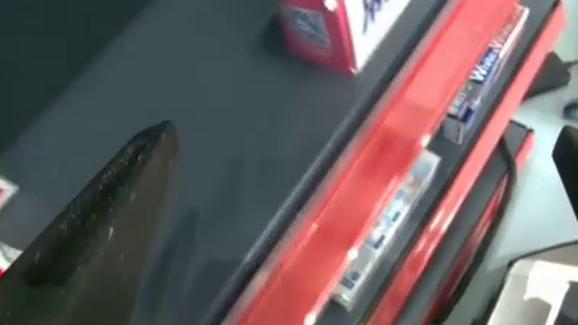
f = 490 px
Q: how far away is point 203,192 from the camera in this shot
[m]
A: ~0.238 m.
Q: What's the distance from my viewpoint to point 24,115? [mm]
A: ~285 mm.
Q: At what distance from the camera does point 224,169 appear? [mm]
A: ~242 mm.
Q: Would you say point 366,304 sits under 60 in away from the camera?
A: Yes.
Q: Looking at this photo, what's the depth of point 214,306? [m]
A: ~0.210 m.
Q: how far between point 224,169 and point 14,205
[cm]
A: ~11.1 cm.
